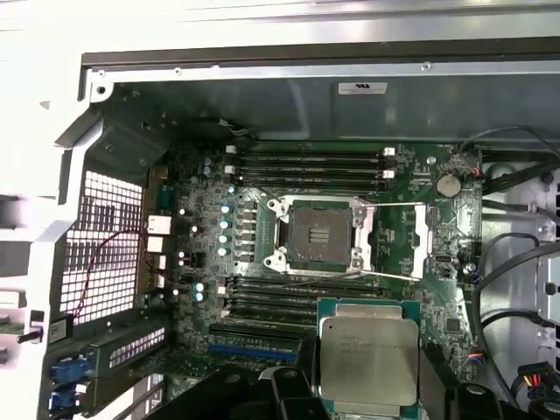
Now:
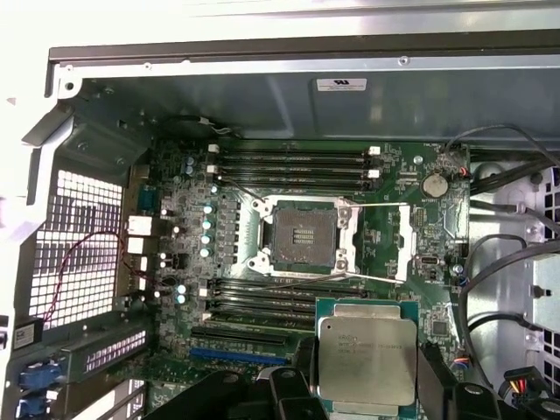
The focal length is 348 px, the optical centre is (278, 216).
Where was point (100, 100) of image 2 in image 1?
[126, 103]
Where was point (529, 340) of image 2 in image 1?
[541, 337]
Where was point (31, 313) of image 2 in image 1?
[61, 309]
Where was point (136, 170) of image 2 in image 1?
[155, 170]
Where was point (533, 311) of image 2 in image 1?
[548, 307]
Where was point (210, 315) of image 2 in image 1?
[228, 312]
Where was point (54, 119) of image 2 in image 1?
[85, 122]
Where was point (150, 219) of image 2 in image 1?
[169, 218]
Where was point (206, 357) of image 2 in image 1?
[225, 353]
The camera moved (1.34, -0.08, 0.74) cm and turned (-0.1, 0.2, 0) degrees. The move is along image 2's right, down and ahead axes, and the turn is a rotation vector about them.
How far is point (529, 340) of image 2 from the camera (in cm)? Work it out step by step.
Match in image 1: (541, 337)
Lens distortion: small
Without the rotation = (541, 337) rotated by (0.1, -0.2, 0) degrees = (539, 336)
Disparity in x = 539 - 529 = 10 px
Pixels from centre = 539 - 278 = 261 px
Depth = (focal length * move right - pixels from centre * move ahead) / disparity = (348 * 1.34 - 261 * 0.74) / 10 = (466.32 - 193.14) / 10 = 273.18 / 10 = 27.3 cm
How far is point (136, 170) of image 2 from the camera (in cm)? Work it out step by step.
Match in image 1: (155, 170)
Lens distortion: small
Without the rotation = (155, 170) rotated by (0.1, -0.2, 0) degrees = (154, 169)
Disparity in x = 154 - 136 = 18 px
Pixels from centre = 154 - 278 = -124 px
Depth = (focal length * move right - pixels from centre * move ahead) / disparity = (348 * 1.34 - (-124) * 0.74) / 18 = (466.32 - (-91.76)) / 18 = 558.08 / 18 = 31.0 cm
